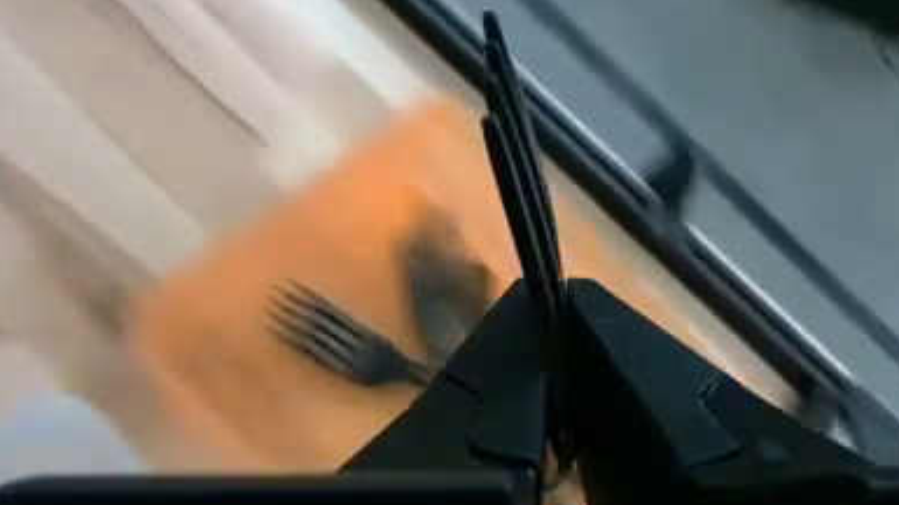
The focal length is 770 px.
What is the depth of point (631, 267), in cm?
45.5
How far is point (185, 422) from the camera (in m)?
0.32
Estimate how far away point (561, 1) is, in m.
1.91
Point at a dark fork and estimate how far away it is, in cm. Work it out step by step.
Location: (318, 326)
Opposite edges: (273, 299), (400, 383)
Apparent size = √((400 − 273)² + (383 − 299)²) = 152 px
Real size ≈ 7.1 cm
Depth = focal length × real size / apparent size = 770 × 7.1 / 152 = 36.0 cm
